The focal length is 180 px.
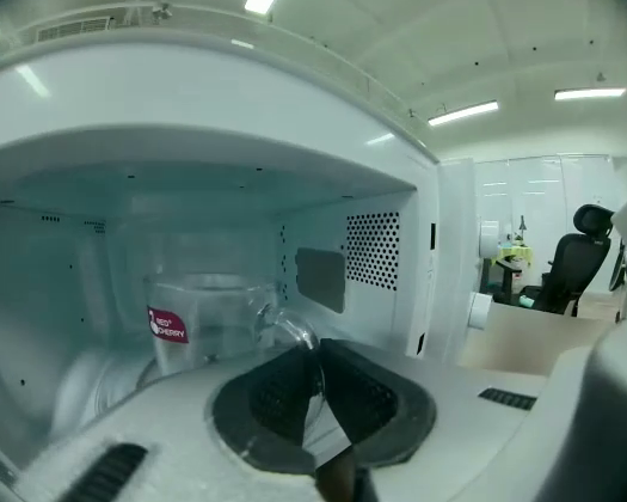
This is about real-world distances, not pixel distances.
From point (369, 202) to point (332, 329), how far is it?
0.157 meters

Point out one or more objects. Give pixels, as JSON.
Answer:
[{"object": "small red label", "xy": [167, 325]}, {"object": "cup", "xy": [202, 323]}, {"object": "curved handle", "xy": [278, 323]}]

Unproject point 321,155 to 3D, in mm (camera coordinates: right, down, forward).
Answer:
(4, -42, 75)

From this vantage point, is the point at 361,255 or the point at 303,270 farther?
the point at 303,270

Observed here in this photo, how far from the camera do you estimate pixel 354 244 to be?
0.180m

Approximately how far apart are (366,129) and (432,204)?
0.092 m

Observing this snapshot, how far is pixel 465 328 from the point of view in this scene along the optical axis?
14.3 centimetres

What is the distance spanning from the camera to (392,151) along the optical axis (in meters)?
0.096

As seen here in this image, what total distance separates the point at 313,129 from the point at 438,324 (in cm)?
18.7

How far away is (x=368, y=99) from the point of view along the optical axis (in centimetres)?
253.9

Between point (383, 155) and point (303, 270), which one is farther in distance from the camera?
point (303, 270)

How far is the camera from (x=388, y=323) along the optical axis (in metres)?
0.150

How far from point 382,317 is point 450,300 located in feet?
0.216

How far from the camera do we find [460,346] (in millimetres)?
146

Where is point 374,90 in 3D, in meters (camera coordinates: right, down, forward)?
(1.150, -3.069, 2.667)

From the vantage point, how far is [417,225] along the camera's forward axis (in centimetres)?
12.4

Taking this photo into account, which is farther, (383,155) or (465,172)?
(465,172)

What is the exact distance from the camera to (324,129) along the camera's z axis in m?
0.071
